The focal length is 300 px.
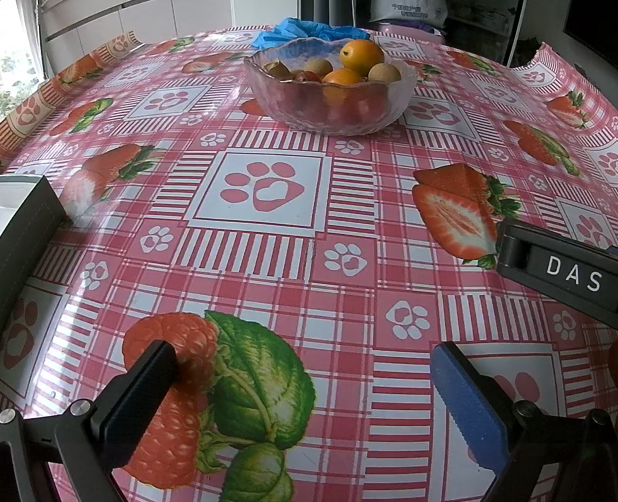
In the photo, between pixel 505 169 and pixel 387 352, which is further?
pixel 505 169

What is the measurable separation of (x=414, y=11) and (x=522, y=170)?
113.0 centimetres

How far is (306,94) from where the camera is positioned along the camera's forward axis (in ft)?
0.56

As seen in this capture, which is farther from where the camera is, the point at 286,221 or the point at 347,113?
the point at 347,113

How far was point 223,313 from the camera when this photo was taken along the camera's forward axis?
125mm

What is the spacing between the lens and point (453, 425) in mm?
95

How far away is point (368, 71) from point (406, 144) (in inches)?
2.69

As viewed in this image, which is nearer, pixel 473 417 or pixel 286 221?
pixel 473 417

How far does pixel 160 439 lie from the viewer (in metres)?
0.09

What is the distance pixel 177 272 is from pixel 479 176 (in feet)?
0.66

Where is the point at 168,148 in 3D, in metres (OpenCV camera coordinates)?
(-0.105, -0.077, 0.201)

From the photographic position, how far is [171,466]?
0.08 m

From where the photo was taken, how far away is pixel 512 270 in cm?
9.2

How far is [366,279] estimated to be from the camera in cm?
13.6

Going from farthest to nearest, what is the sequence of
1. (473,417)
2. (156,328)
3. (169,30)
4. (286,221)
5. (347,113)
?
(169,30) → (347,113) → (286,221) → (156,328) → (473,417)

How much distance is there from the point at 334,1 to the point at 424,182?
109.3cm

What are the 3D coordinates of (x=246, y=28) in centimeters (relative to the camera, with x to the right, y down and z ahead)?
(-10.9, -40.3, 43.5)

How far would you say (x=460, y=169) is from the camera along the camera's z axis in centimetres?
18.9

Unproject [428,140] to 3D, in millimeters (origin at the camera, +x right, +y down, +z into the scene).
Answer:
(92, -86, 211)

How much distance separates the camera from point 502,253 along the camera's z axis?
0.10 metres

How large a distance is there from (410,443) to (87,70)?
0.59 meters

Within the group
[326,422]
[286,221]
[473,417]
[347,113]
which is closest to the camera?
[473,417]

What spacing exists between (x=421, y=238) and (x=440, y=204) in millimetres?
32
